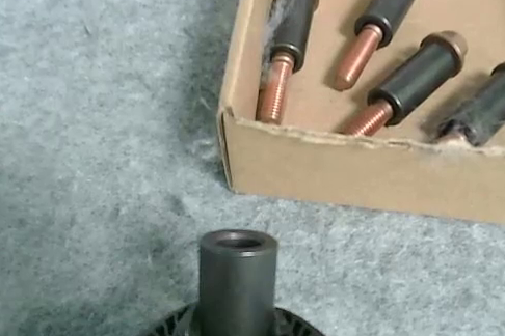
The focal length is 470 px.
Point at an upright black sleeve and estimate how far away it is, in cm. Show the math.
Position in the image: (237, 302)
Endpoints: (197, 307), (274, 310)
Size in pixels = √((274 − 197)² + (310 − 307)²) = 77 px
Real size ≈ 1.8 cm
Depth = focal length × real size ÷ size in pixels = 470 × 1.8 ÷ 77 = 11.0 cm
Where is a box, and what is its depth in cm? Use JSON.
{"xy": [382, 172], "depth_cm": 15.2}
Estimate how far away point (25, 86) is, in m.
0.20
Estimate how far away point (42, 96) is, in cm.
20.2
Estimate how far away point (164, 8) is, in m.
0.22
